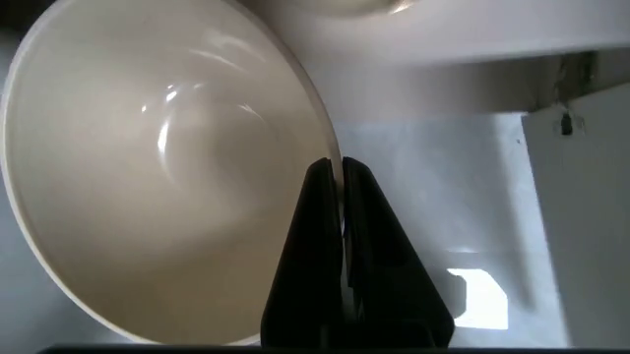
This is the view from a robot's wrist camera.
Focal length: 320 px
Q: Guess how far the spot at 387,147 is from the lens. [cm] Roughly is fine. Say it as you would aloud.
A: sixty-four centimetres
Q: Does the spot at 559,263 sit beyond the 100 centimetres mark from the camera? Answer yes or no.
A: no
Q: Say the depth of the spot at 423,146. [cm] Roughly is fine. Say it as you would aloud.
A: sixty-three centimetres
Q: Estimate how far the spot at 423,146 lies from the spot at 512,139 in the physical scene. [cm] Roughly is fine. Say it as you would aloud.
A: fifteen centimetres
